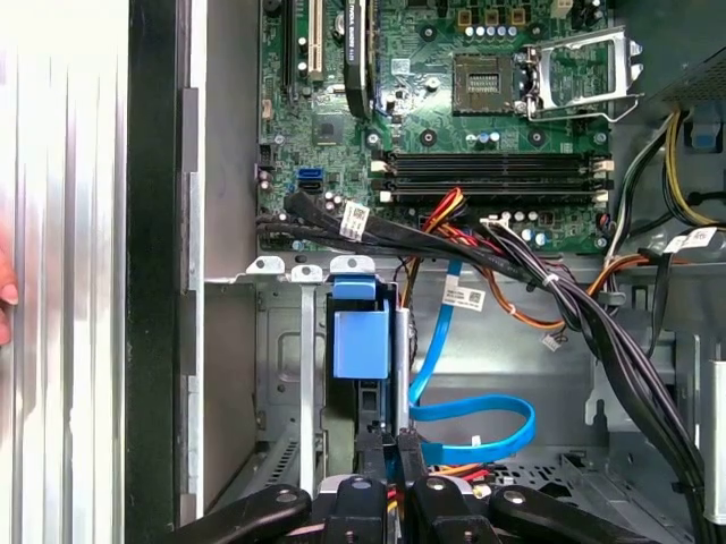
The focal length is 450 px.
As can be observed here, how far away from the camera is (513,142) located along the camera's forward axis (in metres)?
0.312

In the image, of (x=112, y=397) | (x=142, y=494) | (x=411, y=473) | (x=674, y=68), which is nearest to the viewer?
(x=411, y=473)

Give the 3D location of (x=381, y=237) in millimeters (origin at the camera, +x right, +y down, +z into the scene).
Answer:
(11, -21, 245)

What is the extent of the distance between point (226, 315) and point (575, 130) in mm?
263

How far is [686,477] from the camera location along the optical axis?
19.2 cm

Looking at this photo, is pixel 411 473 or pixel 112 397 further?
pixel 112 397

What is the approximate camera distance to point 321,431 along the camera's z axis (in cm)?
18.2

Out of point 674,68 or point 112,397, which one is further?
point 112,397

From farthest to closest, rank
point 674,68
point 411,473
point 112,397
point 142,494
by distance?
point 112,397, point 674,68, point 142,494, point 411,473

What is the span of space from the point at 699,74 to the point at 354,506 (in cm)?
28.4

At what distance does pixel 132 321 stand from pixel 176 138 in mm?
68

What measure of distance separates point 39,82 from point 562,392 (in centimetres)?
46.1

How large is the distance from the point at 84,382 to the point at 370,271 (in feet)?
0.937

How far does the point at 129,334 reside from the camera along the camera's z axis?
0.162 m

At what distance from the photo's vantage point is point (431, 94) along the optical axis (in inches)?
12.38

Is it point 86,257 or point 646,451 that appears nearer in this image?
point 646,451

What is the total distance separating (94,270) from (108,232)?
0.100 feet

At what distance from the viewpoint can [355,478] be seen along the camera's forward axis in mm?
117

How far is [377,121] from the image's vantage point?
31.6cm

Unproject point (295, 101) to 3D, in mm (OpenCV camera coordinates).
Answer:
(-46, -124, 317)

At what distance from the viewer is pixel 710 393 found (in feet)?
0.550

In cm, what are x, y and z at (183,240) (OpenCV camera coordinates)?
(-6.6, -1.3, 16.7)

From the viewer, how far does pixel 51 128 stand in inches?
13.56
